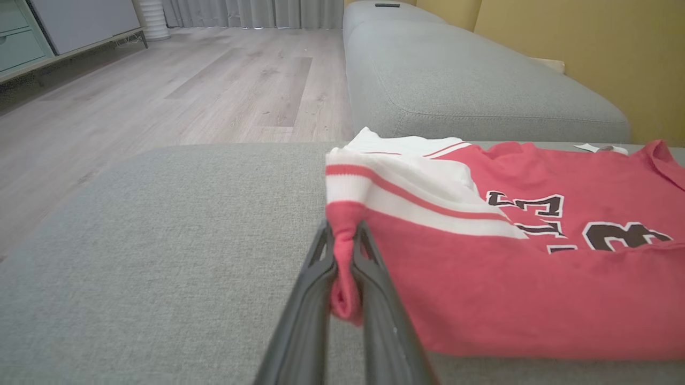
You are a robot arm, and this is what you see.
**Question:** From this vantage point, how far off is the point at column 453, row 356?
[1] 13.7 centimeters
[2] 19.9 centimeters
**Answer:** 1

**Question:** Guess how far the point at column 306, row 85 is from the lens.
[1] 338.4 centimeters
[2] 71.2 centimeters
[3] 32.6 centimeters
[4] 155.2 centimeters
**Answer:** 4

**Question:** i need the depth for the point at column 504, row 353
[1] 6.5 centimeters
[2] 12.4 centimeters
**Answer:** 2

